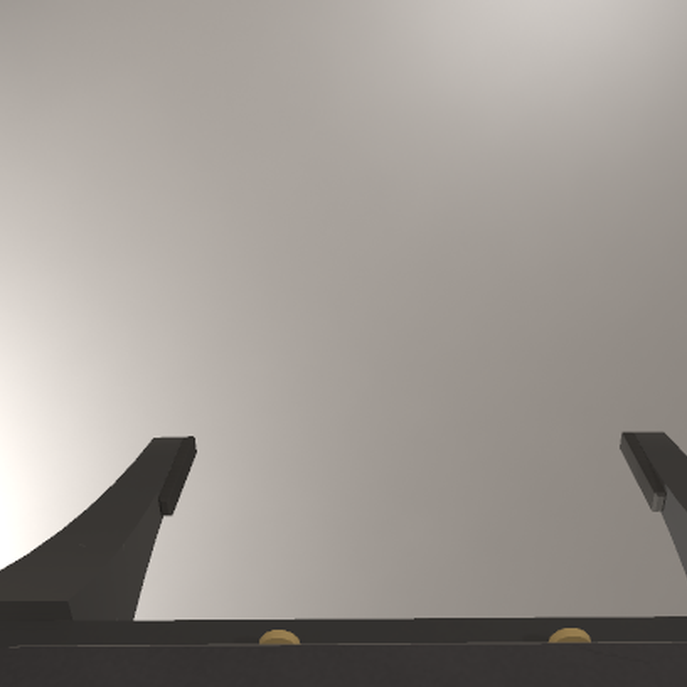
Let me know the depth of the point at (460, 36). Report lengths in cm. 23
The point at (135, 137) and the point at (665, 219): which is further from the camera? point at (665, 219)
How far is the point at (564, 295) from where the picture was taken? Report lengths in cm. 26
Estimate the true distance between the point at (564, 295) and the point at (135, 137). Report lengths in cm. 15
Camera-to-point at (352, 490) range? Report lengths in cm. 27
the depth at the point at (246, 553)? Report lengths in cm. 26
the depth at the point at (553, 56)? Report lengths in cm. 24
